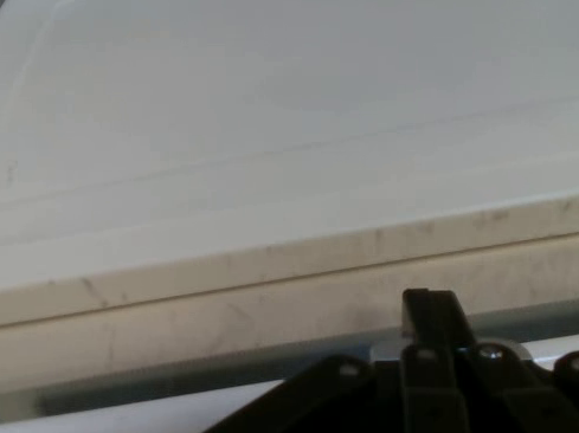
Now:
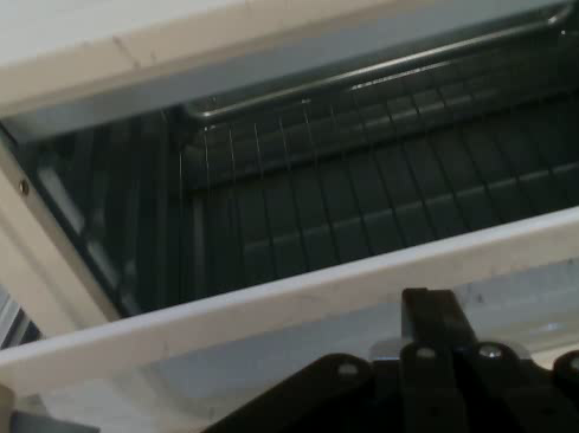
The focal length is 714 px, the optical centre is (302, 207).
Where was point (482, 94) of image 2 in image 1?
hidden
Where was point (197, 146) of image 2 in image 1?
hidden
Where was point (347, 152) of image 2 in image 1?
hidden
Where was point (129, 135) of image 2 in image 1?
hidden
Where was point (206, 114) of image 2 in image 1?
hidden
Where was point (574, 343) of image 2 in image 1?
out of view
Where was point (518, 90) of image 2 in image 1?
hidden
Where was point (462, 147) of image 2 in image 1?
hidden
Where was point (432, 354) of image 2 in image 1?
on the gripper
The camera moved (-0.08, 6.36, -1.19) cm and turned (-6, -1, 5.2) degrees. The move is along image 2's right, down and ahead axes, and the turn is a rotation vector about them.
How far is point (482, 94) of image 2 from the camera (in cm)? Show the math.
Match in image 1: hidden, so can't triangulate
Estimated depth ~ 61.0 cm
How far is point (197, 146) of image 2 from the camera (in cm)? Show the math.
Match in image 1: hidden, so can't triangulate
Estimated depth ~ 64.6 cm
